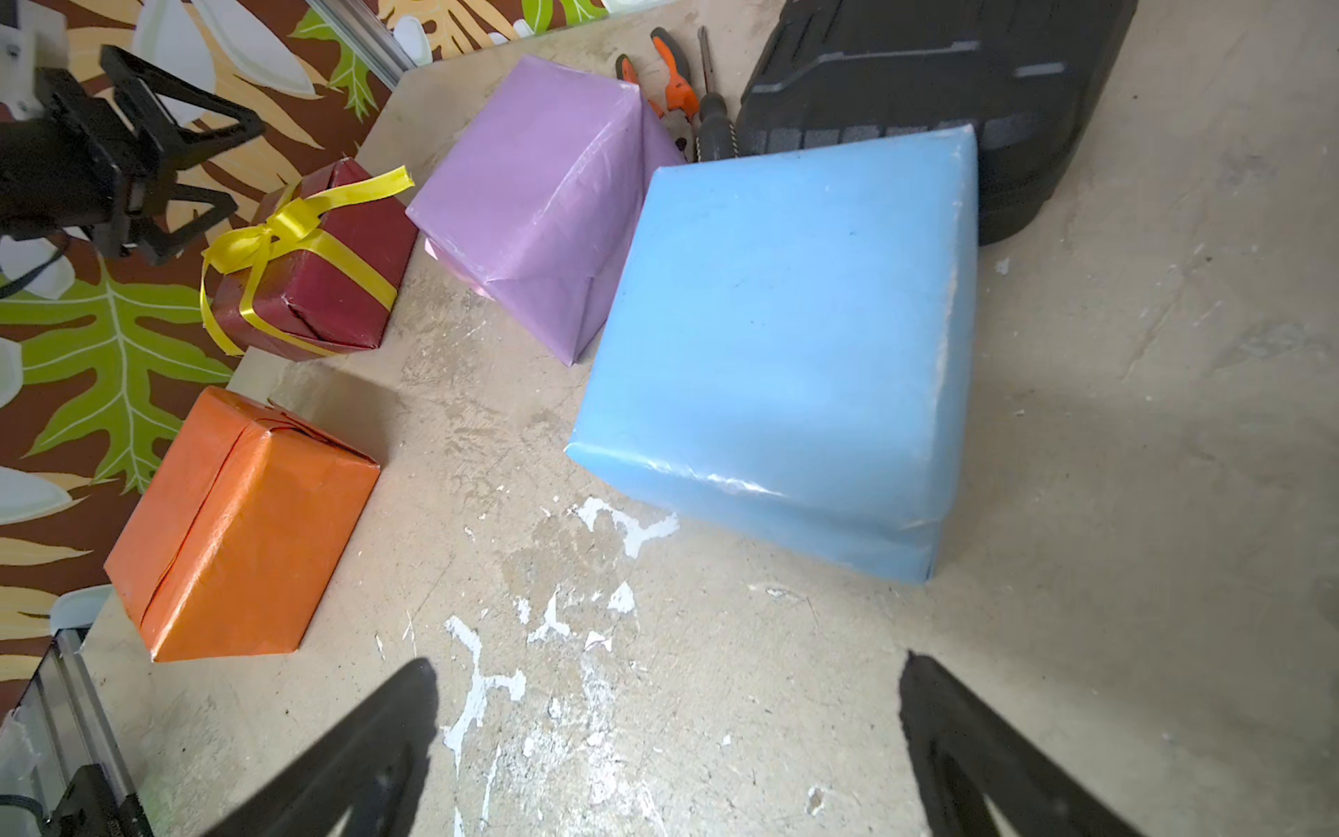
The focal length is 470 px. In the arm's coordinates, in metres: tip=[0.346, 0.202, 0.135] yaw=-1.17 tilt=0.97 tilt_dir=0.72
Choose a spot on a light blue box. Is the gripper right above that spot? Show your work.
Light blue box: at (774, 411)
Where the gripper would land: (792, 669)
Offset right in the picture: about 0.017 m, after correcting for the viewing angle (in raw pixels, the point is left of the landing spot)
Offset up in the picture: about 0.072 m
Picture right, in the arm's axes = (cos(yaw), sin(yaw)) = (cos(-1.17), sin(-1.17)) = (0.390, -0.921)
Picture up, in the arm's axes = (-sin(yaw), cos(yaw)) = (0.921, 0.390)
Move = offset right * picture right + offset up * picture up = 0.017 * (0.390, -0.921) + 0.072 * (0.921, 0.390) = (0.073, 0.012) m
New position = tip + move = (0.346, 0.202) + (0.073, 0.012) = (0.419, 0.214) m
Length of the move = sqrt(0.073^2 + 0.012^2) = 0.074 m
Lined up (within 0.02 m)? 0.074 >= 0.02, so no
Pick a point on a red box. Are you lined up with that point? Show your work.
Red box: at (314, 303)
Where the gripper would land: (792, 669)
Offset right in the picture: about -0.329 m
Offset up in the picture: about 0.232 m
Picture right, in the arm's axes = (cos(yaw), sin(yaw)) = (cos(-1.17), sin(-1.17)) = (0.390, -0.921)
Picture up, in the arm's axes = (-sin(yaw), cos(yaw)) = (0.921, 0.390)
Move = offset right * picture right + offset up * picture up = -0.329 * (0.390, -0.921) + 0.232 * (0.921, 0.390) = (0.085, 0.393) m
New position = tip + move = (0.346, 0.202) + (0.085, 0.393) = (0.431, 0.595) m
Length of the move = sqrt(0.085^2 + 0.393^2) = 0.402 m
Lined up (within 0.02 m)? 0.402 >= 0.02, so no
